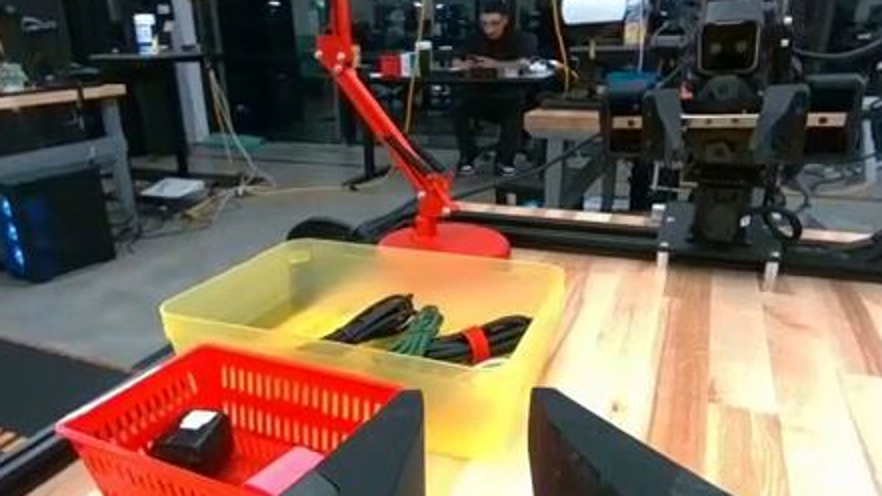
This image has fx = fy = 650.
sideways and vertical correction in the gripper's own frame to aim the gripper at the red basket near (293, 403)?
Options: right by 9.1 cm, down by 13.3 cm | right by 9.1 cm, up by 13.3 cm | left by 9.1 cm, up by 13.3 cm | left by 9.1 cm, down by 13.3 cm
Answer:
left by 9.1 cm, down by 13.3 cm
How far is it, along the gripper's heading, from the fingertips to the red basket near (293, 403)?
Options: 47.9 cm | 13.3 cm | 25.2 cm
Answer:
25.2 cm
